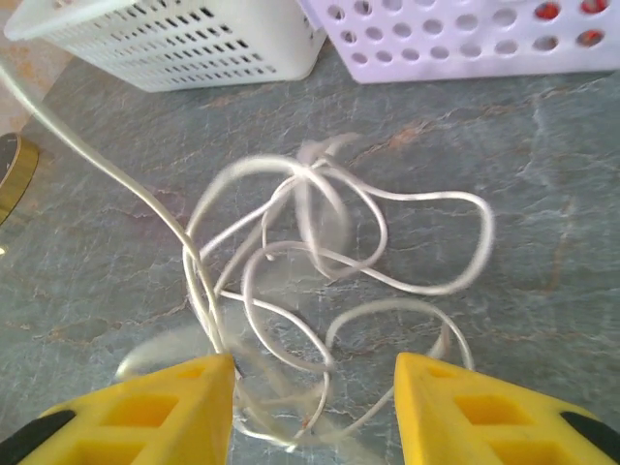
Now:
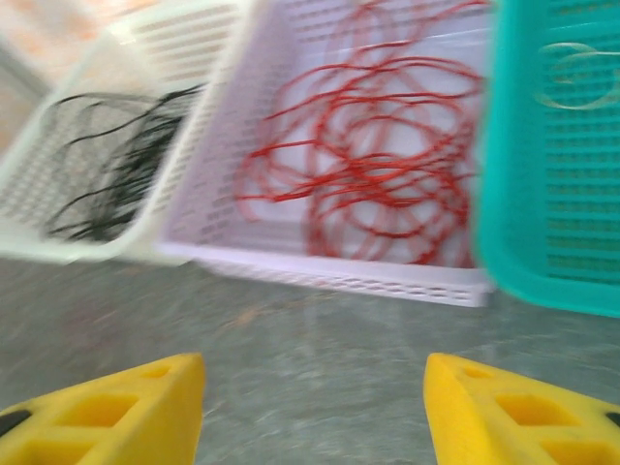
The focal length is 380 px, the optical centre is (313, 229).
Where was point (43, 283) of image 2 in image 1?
[111, 132]
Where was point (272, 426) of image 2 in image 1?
[472, 301]
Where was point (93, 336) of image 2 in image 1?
[166, 183]
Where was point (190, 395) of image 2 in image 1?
on the gripper
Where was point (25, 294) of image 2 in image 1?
[92, 146]
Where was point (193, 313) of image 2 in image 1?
[311, 141]
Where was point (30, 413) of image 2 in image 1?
on the gripper
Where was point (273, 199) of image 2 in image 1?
out of view
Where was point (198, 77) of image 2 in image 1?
out of view
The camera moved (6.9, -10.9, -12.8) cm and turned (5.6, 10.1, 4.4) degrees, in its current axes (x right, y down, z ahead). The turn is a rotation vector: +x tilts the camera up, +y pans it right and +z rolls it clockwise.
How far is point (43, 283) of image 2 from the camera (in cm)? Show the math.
Same point in image 1: (111, 132)
Lens distortion: small
Without the rotation = (111, 132) rotated by (-5.6, -10.1, -4.4) degrees = (14, 181)
Disparity in y = 181 - 283 = -102 px
Pixels from centre = 181 - 229 = -48 px
Depth = (focal length · move down - pixels from centre · move ahead) / disparity = (380 · (-10.9) - (-48) · (-12.8)) / (-102) = (-4142 - 614.4) / (-102) = -4756.4 / (-102) = 46.6 cm
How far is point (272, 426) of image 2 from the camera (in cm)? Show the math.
Same point in image 1: (472, 301)
Lens distortion: small
Without the rotation = (472, 301) rotated by (-5.6, -10.1, -4.4) degrees = (407, 325)
Disparity in x = 407 - 272 = 135 px
Pixels from centre = 407 - 313 = 94 px
Depth = (focal length · move right - pixels from centre · move ahead) / disparity = (380 · 6.9 - 94 · (-12.8)) / 135 = (2622 - (-1203.2)) / 135 = 3825.2 / 135 = 28.3 cm
